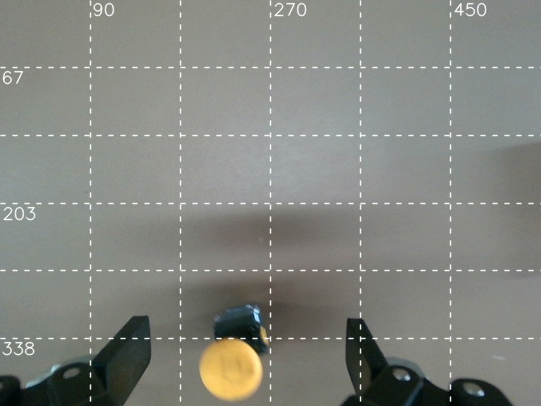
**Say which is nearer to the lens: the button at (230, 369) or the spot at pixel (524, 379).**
The button at (230, 369)

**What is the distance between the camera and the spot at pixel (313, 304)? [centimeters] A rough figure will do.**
Roughly 28 centimeters

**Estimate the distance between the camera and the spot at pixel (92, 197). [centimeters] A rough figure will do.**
Roughly 28 centimeters

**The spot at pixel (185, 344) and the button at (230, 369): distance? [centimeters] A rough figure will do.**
Roughly 9 centimeters

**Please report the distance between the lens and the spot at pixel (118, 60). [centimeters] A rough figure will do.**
Roughly 27 centimeters

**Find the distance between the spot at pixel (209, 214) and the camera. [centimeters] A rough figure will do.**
Roughly 27 centimeters

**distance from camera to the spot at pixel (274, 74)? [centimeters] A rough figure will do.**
Roughly 27 centimeters

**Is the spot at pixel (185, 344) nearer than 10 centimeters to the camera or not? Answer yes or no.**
No

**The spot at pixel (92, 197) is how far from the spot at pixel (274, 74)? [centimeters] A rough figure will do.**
Roughly 18 centimeters

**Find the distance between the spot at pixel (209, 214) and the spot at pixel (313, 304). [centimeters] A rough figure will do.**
Roughly 11 centimeters

